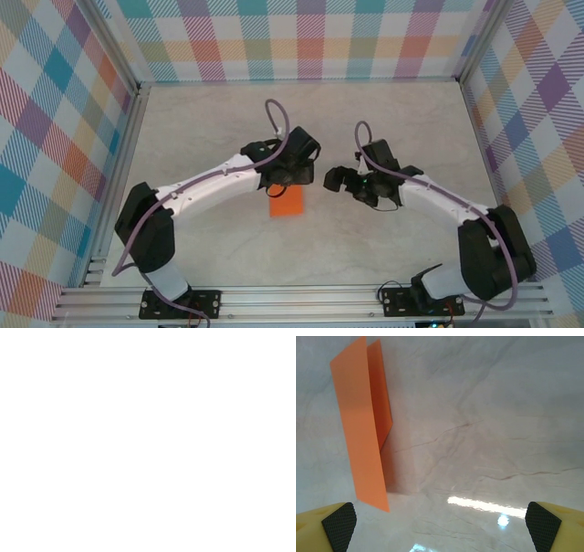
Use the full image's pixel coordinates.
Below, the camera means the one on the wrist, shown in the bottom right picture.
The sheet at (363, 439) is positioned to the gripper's left.
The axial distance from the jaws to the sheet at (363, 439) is 12.2 cm.
